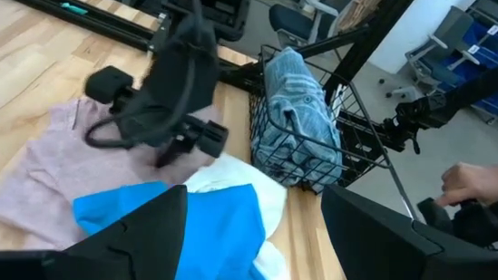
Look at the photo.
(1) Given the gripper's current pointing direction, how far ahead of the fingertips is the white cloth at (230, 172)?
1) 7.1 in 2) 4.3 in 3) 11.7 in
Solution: 3
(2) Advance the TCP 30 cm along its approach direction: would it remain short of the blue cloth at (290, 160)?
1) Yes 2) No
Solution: 1
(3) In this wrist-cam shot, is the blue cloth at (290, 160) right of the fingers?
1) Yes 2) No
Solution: 1
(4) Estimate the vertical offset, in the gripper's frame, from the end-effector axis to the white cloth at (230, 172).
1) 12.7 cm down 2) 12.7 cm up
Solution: 1
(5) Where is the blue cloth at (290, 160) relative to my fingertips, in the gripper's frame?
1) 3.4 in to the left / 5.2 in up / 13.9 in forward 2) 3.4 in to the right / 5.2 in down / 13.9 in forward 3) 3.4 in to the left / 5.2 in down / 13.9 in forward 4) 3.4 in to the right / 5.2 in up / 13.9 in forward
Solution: 2
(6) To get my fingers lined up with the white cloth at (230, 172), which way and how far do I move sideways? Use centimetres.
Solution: 1.3 cm to the left
